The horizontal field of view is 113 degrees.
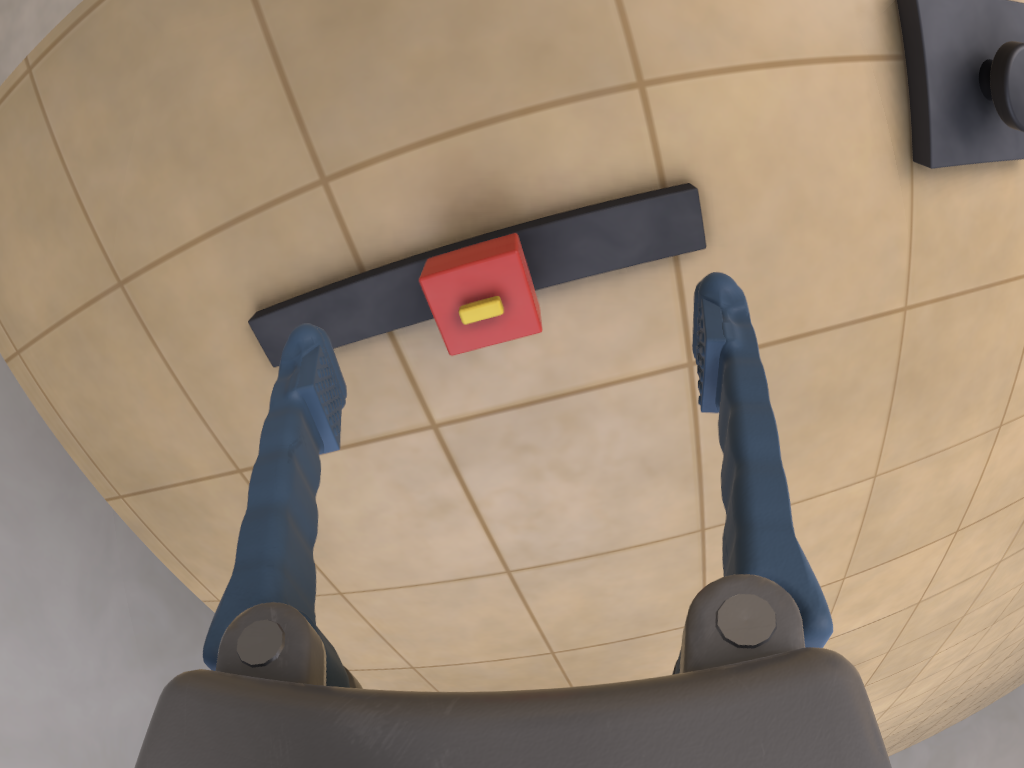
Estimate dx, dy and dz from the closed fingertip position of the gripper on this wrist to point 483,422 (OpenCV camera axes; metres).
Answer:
(-0.024, 0.049, 0.260)

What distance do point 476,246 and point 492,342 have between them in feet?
0.20

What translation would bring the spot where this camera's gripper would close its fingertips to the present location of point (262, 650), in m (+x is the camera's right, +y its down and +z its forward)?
(-0.040, 0.060, -0.107)

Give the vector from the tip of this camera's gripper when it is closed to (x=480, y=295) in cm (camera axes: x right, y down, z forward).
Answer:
(-1.8, -3.4, 11.9)

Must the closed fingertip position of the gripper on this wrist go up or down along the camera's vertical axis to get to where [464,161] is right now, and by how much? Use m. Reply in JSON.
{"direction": "up", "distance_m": 0.129}

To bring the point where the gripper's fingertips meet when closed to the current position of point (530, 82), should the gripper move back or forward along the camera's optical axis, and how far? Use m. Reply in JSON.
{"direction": "forward", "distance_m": 0.111}

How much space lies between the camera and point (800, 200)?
0.32 m

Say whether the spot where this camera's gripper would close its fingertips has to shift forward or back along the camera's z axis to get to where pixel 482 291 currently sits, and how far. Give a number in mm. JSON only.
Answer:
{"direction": "forward", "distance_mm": 118}

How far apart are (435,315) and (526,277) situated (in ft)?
0.19

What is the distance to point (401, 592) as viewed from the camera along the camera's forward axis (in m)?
0.58

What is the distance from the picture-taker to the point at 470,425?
0.44 m

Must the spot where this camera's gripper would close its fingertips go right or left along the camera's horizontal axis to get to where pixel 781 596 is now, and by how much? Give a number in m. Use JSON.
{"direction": "right", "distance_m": 0.041}

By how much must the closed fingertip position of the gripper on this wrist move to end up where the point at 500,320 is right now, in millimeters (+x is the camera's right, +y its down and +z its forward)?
(-6, -21, 128)

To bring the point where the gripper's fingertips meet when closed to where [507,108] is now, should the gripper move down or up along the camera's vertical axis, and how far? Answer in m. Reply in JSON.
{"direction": "up", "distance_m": 0.158}

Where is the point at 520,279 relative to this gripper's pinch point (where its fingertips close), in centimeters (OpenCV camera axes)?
(0.5, -4.2, 11.4)

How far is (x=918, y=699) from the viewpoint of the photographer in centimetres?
114.0

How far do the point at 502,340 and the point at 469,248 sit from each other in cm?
6.0

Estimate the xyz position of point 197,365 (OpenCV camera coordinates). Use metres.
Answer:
(-0.280, -0.016, 0.402)

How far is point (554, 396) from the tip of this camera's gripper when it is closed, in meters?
0.25

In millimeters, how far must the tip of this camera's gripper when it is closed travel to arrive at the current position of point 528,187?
189
